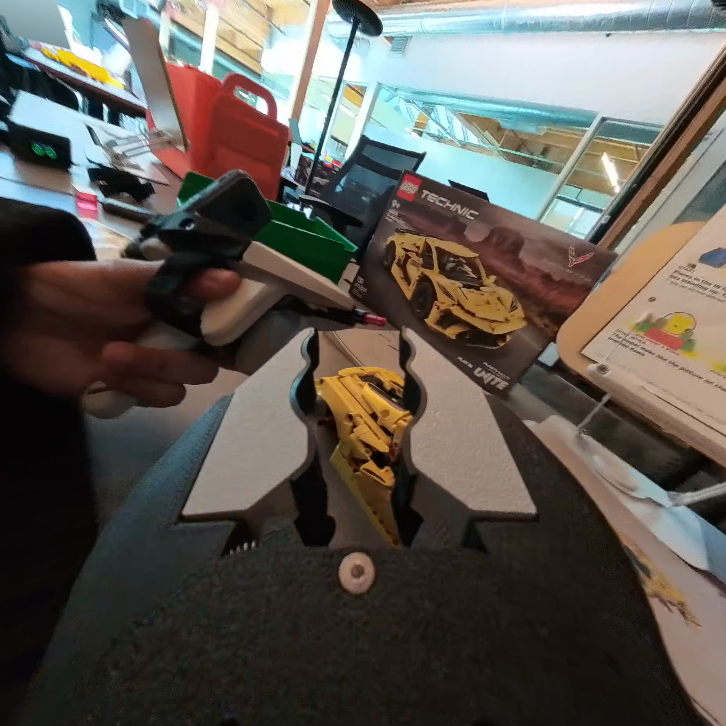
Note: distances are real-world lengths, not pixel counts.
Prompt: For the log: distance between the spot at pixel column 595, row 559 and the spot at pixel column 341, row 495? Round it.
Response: About 21 centimeters.

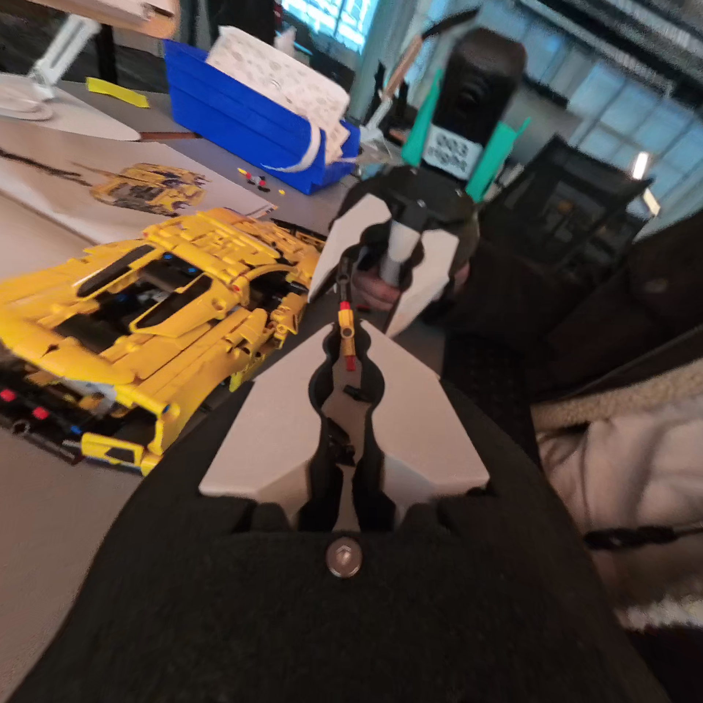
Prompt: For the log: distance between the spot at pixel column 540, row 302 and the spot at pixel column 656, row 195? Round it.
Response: About 726 centimeters.

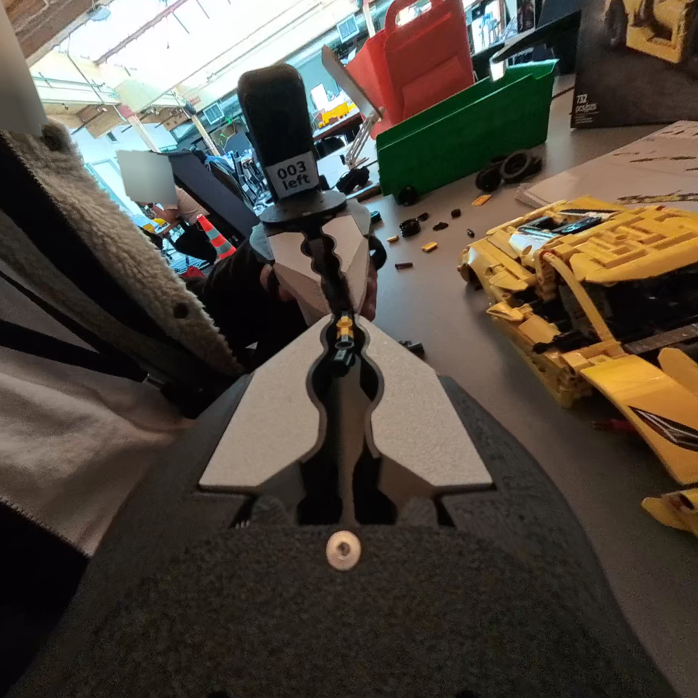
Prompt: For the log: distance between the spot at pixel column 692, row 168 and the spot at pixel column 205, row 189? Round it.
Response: About 123 centimeters.

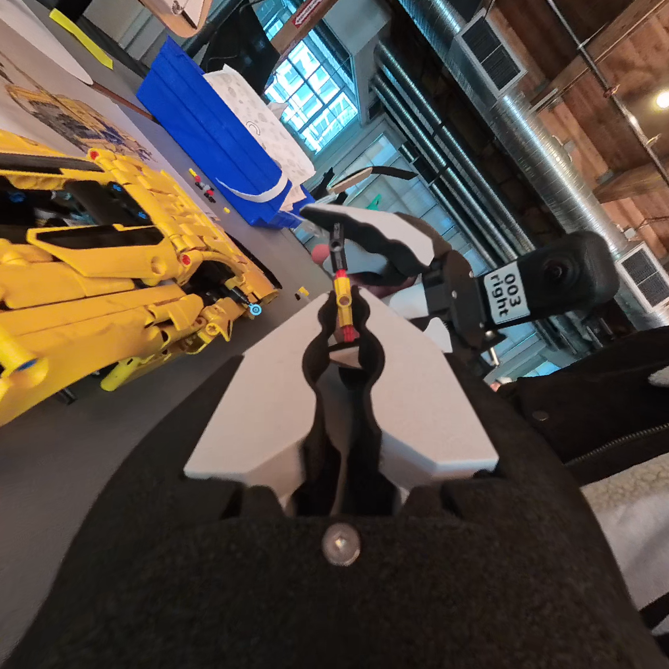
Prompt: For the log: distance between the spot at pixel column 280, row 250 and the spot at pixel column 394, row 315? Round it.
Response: About 52 centimeters.

